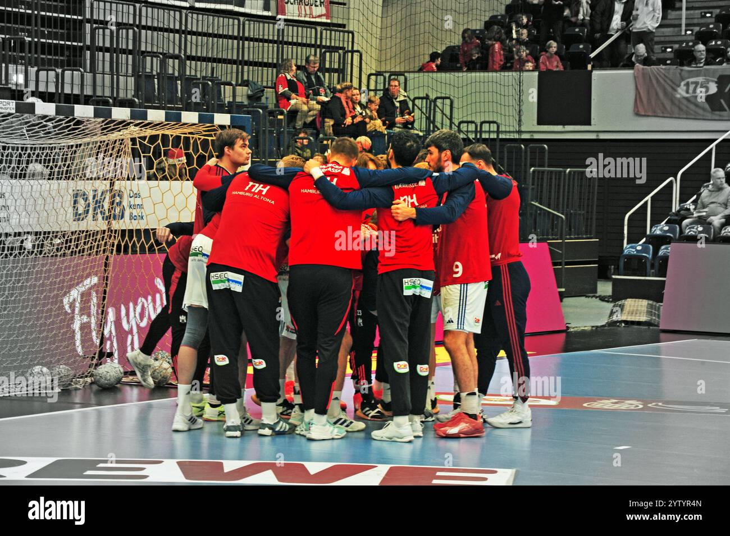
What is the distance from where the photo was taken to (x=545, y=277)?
1384cm

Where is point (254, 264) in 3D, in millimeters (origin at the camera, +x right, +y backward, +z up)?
(-832, -7047, 30)

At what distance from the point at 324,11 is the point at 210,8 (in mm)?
2842

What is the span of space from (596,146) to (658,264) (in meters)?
6.95

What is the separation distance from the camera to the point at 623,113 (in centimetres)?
2230

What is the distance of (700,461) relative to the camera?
6.60m

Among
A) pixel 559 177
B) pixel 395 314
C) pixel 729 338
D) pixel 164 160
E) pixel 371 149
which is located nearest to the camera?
pixel 395 314

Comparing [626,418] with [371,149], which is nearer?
[626,418]

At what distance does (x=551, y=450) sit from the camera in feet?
22.5

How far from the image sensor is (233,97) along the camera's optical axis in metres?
15.9

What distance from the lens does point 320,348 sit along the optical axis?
700cm

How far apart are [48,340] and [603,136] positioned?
649 inches

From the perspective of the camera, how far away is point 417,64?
79.3 feet

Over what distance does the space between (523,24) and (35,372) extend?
1790cm

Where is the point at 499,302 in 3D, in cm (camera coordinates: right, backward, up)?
(111, -774, -28)

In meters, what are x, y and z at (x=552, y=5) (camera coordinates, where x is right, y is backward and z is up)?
(4.83, -24.03, 6.74)

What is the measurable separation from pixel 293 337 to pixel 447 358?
4045 mm

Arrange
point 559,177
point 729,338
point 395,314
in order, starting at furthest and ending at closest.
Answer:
point 559,177, point 729,338, point 395,314

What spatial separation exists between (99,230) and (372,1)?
1489 centimetres

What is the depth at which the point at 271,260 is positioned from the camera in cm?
716

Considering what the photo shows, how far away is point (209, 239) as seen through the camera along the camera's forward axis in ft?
24.8

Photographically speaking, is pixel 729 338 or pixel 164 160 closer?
pixel 164 160
